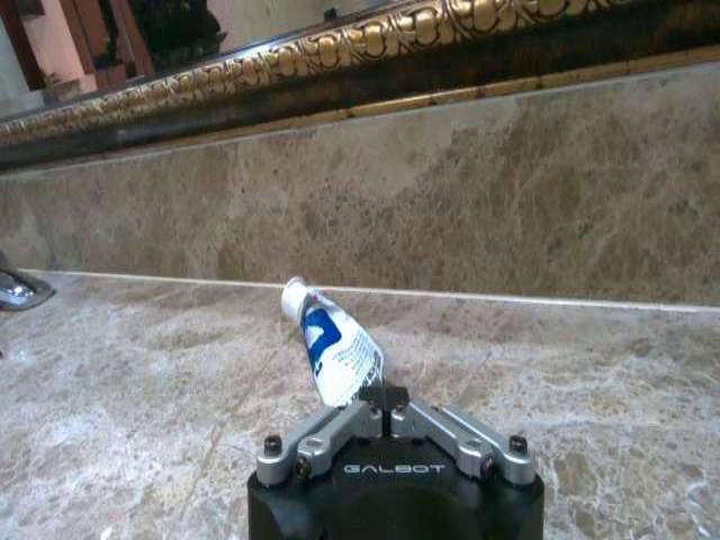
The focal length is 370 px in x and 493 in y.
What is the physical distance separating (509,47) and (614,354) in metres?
0.17

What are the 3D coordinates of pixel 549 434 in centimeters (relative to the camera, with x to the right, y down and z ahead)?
(10.7, 6.7, 20.8)

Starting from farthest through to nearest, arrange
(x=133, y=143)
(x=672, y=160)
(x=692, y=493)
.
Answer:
(x=133, y=143)
(x=672, y=160)
(x=692, y=493)

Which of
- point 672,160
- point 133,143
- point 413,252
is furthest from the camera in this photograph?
point 133,143

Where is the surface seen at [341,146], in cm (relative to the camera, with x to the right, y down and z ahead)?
(-1.9, -8.6, 32.1)

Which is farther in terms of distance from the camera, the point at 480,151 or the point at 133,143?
the point at 133,143

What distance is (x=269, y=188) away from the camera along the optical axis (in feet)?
1.21

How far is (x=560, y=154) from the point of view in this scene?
0.838 feet

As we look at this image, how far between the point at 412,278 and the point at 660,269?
0.18m

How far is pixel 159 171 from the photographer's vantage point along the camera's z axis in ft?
1.39

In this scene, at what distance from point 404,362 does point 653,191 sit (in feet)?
0.62

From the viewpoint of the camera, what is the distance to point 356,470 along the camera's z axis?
128mm

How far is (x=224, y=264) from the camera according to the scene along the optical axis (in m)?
0.43

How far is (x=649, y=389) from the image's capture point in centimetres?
21.5

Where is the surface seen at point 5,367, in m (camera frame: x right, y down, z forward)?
(-0.389, 0.073, 0.395)

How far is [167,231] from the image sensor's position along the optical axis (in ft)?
1.49

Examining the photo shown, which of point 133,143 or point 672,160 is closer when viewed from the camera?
point 672,160

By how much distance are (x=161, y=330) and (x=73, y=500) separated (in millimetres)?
163

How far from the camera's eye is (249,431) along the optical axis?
255 millimetres

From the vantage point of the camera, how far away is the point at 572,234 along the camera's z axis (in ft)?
0.89

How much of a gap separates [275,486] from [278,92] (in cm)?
27.0

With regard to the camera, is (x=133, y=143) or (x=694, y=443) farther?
(x=133, y=143)

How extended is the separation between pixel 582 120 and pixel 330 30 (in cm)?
19.2
